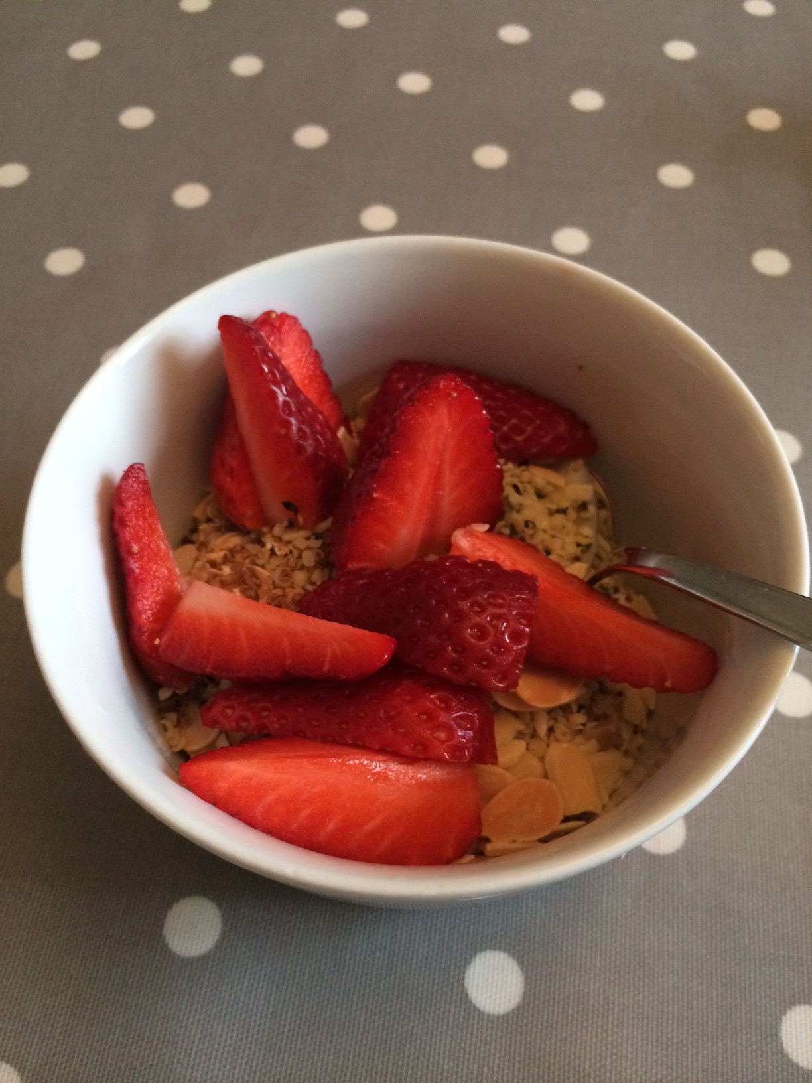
How wide is the toasted almond flake at pixel (522, 811) from the gripper's point of view?
10 mm
What's the overall length of the cut strawberry half at pixel (342, 798)?
[A] 98 mm
[B] 47 mm
B
Compute the norm of the vector from the flaked almond at pixel (541, 689) to the toasted almond flake at pixel (522, 811).
21 mm
How far away does the flaked almond at pixel (541, 689) sit from the point where this was shot?
[A] 548 mm
[B] 197 mm
[C] 329 mm
B
